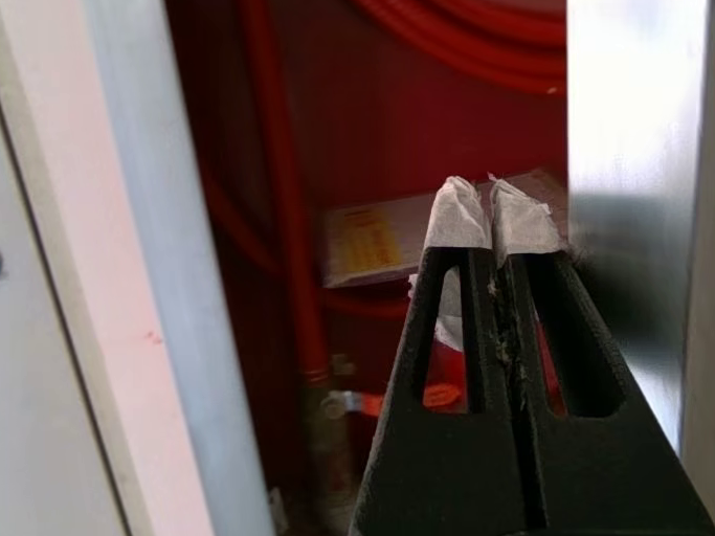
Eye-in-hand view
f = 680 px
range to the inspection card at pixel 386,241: 478 mm
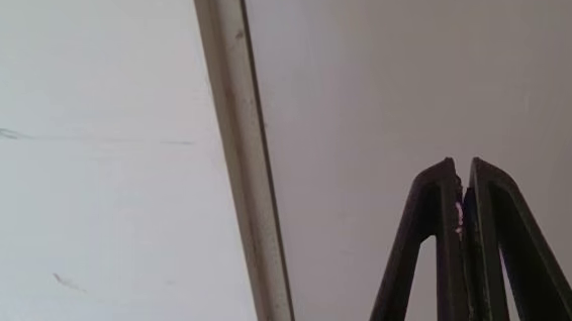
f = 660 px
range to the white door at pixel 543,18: 557 mm
